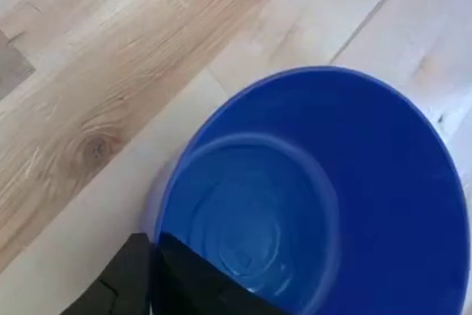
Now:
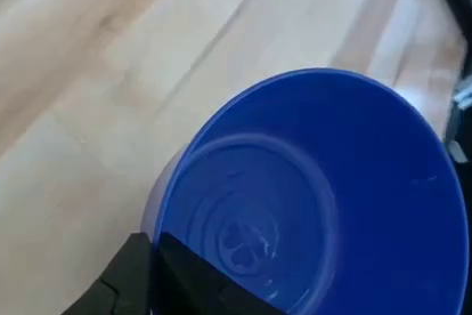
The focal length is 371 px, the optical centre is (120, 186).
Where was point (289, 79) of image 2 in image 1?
moved
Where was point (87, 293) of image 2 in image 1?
on the gripper
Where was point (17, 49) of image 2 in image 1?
[180, 0]
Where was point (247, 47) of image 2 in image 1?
[421, 7]
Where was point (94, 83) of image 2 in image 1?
[253, 41]
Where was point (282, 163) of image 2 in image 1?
moved
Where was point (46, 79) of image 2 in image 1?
[206, 33]
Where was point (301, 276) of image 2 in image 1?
moved
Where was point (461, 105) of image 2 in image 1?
out of view
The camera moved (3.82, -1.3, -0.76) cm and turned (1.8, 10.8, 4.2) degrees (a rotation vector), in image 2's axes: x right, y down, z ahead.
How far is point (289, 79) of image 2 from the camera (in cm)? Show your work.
Same point in image 1: it moved, so can't triangulate
Depth by eye ≈ 13.1 cm
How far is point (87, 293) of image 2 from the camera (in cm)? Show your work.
Same point in image 1: it moves with the camera, so can't triangulate
Depth by eye ≈ 6.9 cm
